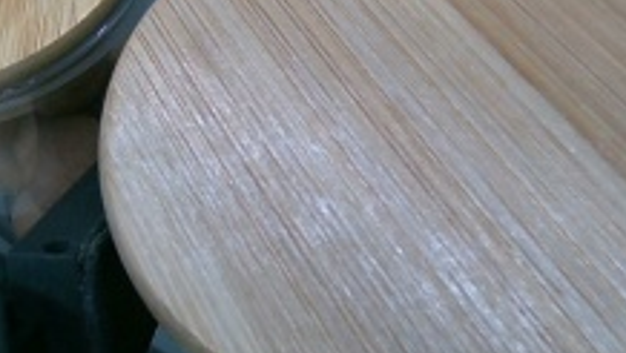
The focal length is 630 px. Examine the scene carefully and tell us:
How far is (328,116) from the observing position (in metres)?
0.07

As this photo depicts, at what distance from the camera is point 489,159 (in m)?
0.07

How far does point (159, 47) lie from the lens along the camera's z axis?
0.07 metres

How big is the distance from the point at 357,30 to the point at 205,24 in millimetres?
19

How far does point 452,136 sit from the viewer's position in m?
0.07

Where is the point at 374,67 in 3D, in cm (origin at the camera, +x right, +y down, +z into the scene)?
(0.7, -1.3, 7.2)

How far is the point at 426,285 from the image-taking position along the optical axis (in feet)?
0.20

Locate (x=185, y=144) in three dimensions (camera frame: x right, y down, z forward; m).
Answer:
(-0.014, -0.004, 0.069)

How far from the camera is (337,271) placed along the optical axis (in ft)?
0.20

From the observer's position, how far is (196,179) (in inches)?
2.63

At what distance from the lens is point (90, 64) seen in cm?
10.9

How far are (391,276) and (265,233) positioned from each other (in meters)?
0.01

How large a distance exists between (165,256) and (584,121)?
4.7cm

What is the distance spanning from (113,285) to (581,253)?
0.175ft

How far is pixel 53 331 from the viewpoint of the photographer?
7.3 cm

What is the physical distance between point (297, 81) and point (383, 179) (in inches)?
0.62

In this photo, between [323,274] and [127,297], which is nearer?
[323,274]

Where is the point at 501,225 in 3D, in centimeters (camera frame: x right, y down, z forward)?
(1.9, 0.5, 6.3)

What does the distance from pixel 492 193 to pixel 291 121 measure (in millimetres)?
23
